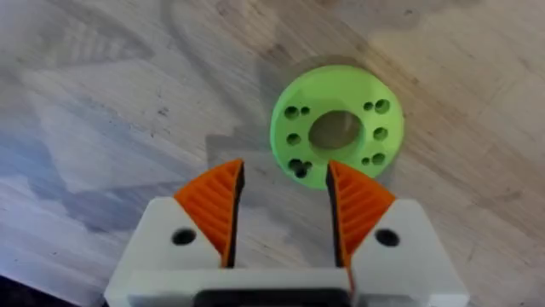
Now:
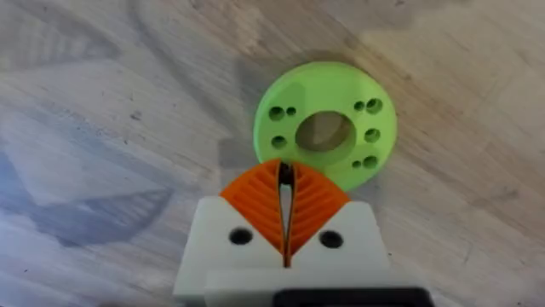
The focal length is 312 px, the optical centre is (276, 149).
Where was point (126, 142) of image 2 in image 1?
[152, 136]
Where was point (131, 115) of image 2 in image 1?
[159, 111]
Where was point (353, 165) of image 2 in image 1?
[362, 161]
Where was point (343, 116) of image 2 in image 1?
[353, 116]
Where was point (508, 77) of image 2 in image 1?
[511, 82]
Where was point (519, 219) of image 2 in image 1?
[521, 220]
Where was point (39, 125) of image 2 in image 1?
[76, 118]
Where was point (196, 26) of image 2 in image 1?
[221, 31]
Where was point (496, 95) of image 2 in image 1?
[499, 99]
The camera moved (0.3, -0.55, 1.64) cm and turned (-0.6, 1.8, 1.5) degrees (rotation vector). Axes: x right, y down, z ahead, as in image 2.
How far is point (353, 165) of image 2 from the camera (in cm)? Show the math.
In image 1: (362, 161)
Lens distortion: small
Without the rotation = (362, 161) rotated by (0.6, -1.8, -1.5) degrees = (352, 156)
Disparity in y = 156 - 165 = -9 px, too small to triangulate
Estimated depth ≈ 20.3 cm
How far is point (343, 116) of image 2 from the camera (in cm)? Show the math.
In image 1: (353, 116)
Lens distortion: small
Without the rotation = (353, 116) rotated by (0.6, -1.8, -1.5) degrees = (342, 111)
Disparity in y = 111 - 116 = -5 px, too small to triangulate
Estimated depth ≈ 20.2 cm
